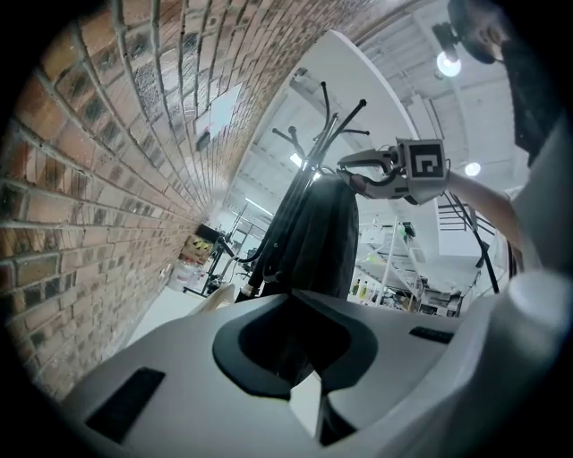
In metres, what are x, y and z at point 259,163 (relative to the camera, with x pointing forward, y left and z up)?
(2.937, 0.638, 1.528)

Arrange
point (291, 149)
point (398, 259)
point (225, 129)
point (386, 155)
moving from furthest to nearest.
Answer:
1. point (291, 149)
2. point (398, 259)
3. point (225, 129)
4. point (386, 155)

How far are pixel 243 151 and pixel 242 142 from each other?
1.992ft

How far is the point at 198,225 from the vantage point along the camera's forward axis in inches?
81.84

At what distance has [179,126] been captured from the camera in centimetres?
32.0

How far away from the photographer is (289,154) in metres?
2.372

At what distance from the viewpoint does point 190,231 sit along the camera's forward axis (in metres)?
1.620

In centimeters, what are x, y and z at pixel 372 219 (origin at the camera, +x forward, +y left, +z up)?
(302.3, -210.6, 22.7)

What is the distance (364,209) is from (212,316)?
3339mm

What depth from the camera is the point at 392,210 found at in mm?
2355

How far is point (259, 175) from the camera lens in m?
3.436

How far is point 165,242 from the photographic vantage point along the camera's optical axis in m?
0.840

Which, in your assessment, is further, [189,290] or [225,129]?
[189,290]

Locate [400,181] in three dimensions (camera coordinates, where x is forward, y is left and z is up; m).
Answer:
(0.148, -0.157, 0.066)

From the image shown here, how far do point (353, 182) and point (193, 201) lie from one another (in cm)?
130.5

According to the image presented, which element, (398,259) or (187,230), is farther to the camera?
(398,259)

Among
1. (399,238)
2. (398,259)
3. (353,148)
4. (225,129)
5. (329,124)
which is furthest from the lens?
(398,259)

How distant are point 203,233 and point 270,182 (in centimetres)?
214.0

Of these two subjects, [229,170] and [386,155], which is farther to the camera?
[229,170]

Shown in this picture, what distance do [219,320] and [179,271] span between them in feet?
7.131

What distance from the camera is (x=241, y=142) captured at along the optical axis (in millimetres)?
1374

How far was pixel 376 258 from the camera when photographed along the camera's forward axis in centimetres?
139.2

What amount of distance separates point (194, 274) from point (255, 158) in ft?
8.538
